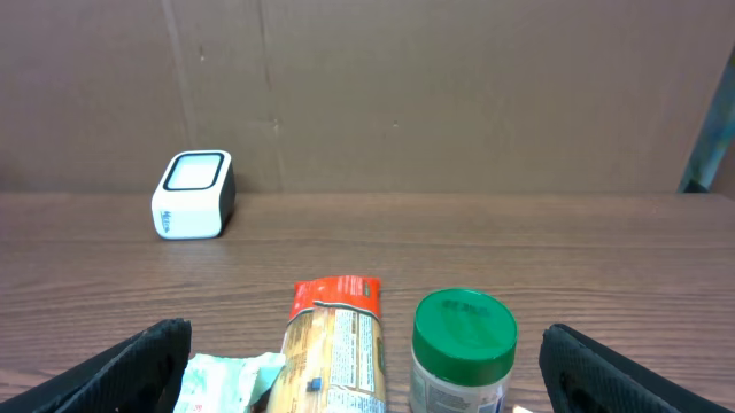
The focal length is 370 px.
Along the gripper's axis, how far is the green cap ahead of the jaws?
Options: 10.9 centimetres | 15.7 centimetres | 7.6 centimetres | 5.2 centimetres
Answer:
10.9 centimetres
How far should the hand move laterally to line up with the green cap?
Options: right by 6.3 centimetres | left by 6.3 centimetres
Answer:
right by 6.3 centimetres
